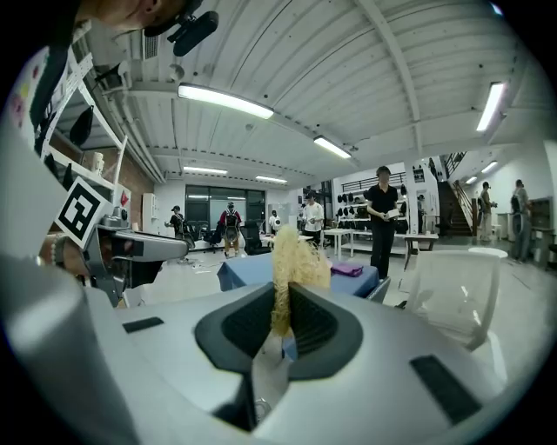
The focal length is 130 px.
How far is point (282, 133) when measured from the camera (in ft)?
7.952

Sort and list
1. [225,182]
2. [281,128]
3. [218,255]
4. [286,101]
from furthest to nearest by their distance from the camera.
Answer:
1. [225,182]
2. [218,255]
3. [281,128]
4. [286,101]

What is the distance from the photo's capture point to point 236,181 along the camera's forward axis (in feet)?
16.626

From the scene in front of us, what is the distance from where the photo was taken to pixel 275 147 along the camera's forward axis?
296.6cm

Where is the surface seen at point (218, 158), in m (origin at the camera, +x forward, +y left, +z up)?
(3.037, 1.671, 1.539)

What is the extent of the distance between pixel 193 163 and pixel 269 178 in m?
2.428

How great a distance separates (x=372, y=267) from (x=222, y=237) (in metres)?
4.825

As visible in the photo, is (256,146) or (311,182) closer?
(256,146)

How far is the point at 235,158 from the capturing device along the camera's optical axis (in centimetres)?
330.7

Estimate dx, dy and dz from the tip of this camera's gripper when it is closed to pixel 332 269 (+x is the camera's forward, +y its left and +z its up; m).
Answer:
(0.516, -0.260, -0.214)

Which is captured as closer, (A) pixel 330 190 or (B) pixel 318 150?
(B) pixel 318 150

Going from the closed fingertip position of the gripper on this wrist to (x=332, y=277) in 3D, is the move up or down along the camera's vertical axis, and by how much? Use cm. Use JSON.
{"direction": "down", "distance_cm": 23.1}

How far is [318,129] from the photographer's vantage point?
2270mm

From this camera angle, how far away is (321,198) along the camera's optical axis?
21.686ft

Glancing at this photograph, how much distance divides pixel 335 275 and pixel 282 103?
2.304 metres

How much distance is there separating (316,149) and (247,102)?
7.512 feet

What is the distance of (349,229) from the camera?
10.238ft

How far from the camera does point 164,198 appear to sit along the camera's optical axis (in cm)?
364.9

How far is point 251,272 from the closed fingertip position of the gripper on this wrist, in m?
0.643

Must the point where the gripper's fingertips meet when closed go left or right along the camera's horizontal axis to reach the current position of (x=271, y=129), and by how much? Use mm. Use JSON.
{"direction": "left", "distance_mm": 215}

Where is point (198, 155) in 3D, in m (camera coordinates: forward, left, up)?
(2.771, 2.086, 1.568)

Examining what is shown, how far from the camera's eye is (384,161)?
3.009 metres

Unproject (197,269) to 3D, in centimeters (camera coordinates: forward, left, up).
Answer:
(253.8, 192.0, -117.4)

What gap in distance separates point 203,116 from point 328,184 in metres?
6.410

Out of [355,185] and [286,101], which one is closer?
[286,101]

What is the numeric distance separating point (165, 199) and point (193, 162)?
183.8 centimetres

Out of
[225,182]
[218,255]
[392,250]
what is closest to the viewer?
[392,250]
